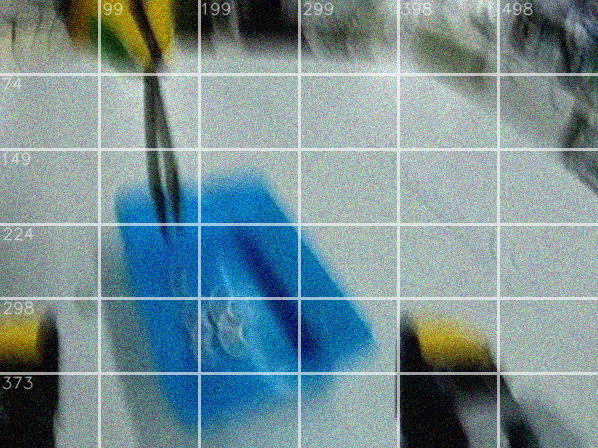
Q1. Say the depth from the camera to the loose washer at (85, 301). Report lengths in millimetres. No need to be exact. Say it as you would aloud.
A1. Two hundred twenty-five millimetres.

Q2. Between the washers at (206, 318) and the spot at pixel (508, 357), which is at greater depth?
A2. The spot at pixel (508, 357).

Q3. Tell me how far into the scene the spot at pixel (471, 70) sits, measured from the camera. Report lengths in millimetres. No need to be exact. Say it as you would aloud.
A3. Three thousand one hundred thirty-nine millimetres.

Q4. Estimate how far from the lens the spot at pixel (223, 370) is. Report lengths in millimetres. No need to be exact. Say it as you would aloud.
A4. Two hundred twenty millimetres.

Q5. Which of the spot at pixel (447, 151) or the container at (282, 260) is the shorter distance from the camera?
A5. The container at (282, 260).

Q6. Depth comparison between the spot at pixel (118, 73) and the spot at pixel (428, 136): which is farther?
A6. The spot at pixel (428, 136).

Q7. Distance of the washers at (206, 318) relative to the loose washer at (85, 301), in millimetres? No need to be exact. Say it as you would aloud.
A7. Ninety millimetres.

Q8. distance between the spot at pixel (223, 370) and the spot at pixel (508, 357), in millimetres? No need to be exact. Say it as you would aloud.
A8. Two hundred fifty-four millimetres.

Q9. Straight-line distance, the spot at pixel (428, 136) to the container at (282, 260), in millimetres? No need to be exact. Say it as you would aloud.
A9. Four hundred thirty-seven millimetres.

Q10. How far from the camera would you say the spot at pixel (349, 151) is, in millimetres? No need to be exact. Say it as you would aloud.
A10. Four hundred eighty-two millimetres.

